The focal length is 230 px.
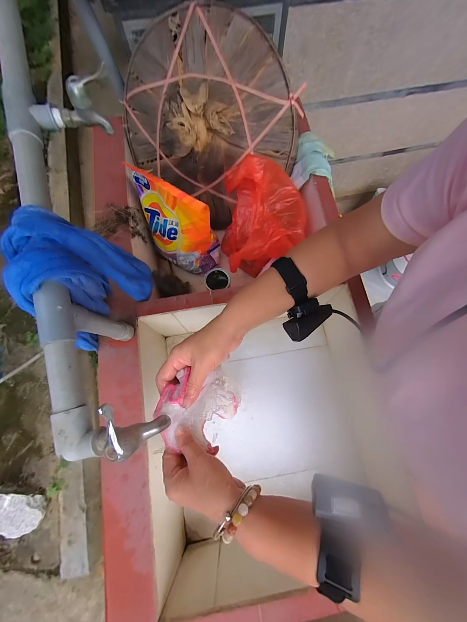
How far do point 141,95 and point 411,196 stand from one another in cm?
68.7

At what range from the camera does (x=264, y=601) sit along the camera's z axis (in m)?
0.346

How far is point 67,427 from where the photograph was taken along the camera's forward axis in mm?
256

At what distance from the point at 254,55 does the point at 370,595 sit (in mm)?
939

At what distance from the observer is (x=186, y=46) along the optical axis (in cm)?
58.2

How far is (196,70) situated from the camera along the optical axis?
1.925 ft

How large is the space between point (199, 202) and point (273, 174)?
20.7cm

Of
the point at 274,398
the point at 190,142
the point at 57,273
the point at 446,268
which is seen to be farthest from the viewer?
the point at 274,398

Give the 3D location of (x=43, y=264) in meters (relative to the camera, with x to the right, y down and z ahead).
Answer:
(-0.221, -0.052, 0.286)

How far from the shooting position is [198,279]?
0.716 metres

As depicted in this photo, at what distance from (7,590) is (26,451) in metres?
0.518

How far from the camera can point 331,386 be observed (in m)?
0.616

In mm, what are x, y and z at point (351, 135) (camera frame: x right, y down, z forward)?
(469, -678, 947)

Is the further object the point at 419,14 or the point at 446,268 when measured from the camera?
the point at 419,14

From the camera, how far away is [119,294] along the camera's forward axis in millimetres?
499

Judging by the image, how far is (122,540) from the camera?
1.238 feet

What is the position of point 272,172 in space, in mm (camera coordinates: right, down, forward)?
(95, -320, 569)

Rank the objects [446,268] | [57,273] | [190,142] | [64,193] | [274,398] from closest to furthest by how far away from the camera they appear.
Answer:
[446,268] < [57,273] < [190,142] < [274,398] < [64,193]

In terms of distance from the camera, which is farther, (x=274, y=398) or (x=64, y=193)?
(x=64, y=193)

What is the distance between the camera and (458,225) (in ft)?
0.514

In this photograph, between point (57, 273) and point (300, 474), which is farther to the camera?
point (300, 474)

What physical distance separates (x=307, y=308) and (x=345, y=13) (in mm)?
827

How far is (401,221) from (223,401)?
0.437 meters
